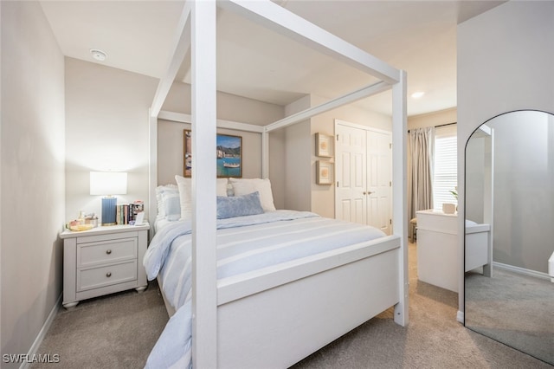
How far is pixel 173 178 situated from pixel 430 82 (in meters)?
3.68

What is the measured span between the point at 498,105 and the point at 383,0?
1.18 m

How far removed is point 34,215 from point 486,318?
11.1 feet

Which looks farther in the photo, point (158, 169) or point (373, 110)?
point (373, 110)

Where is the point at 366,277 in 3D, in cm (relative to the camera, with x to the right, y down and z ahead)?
(62, 65, 160)

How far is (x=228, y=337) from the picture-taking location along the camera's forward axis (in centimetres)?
103

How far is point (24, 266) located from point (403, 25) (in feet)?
10.9

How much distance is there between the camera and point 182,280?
4.25 ft

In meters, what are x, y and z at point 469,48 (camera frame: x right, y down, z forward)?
(1.58, -1.11, 1.90)

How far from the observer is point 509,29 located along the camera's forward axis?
1.71 m

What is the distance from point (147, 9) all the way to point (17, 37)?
83 cm

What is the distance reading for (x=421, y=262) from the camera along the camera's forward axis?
273cm

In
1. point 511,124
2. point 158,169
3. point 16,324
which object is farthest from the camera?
point 158,169

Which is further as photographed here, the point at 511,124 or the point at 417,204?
the point at 417,204

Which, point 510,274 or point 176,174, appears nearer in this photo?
point 510,274

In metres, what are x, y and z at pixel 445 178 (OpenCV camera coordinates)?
(3.15, -0.12, 4.32)

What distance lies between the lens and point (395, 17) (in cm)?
191

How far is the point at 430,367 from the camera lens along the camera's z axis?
1.40m

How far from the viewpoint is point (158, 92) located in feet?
6.85

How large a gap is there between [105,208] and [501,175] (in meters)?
3.65

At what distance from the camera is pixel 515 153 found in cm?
173

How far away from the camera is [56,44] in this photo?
2.17 m

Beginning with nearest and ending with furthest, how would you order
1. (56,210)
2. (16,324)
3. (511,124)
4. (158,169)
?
(16,324) < (511,124) < (56,210) < (158,169)
